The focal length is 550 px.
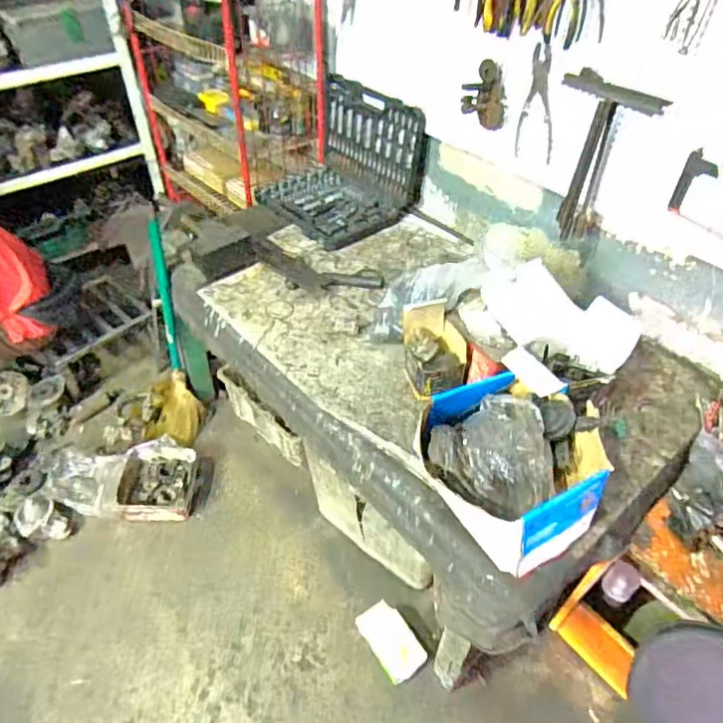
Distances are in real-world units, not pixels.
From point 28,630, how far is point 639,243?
1691 mm

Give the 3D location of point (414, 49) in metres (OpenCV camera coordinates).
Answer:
(0.133, -0.781, 1.388)

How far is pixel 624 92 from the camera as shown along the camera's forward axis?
1.051 metres

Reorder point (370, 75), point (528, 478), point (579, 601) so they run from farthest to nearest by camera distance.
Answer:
1. point (370, 75)
2. point (579, 601)
3. point (528, 478)

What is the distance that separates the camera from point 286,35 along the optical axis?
161.9 cm

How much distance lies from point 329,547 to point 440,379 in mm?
666

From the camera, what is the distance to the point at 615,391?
3.901 feet

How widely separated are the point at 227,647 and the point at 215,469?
49.5cm

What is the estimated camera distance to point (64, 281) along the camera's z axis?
173.6cm

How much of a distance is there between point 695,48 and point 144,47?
1.754 meters

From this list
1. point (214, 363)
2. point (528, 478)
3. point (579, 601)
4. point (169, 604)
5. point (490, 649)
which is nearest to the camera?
point (528, 478)

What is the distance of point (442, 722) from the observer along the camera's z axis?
123.2cm

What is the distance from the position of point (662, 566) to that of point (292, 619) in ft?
2.805

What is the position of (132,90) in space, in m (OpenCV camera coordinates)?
(-0.841, -0.999, 2.042)

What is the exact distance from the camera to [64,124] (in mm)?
2042

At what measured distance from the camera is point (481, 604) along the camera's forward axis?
927mm

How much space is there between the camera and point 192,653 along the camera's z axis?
1.310 meters

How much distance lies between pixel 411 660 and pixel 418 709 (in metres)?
0.098

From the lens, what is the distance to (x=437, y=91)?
138.8 cm

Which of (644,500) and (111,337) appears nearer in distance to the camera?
(644,500)

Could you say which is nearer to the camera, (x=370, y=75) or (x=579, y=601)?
(x=579, y=601)

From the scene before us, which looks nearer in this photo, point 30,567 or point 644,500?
point 644,500

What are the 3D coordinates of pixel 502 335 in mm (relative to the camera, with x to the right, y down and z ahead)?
(278, -52, 1095)
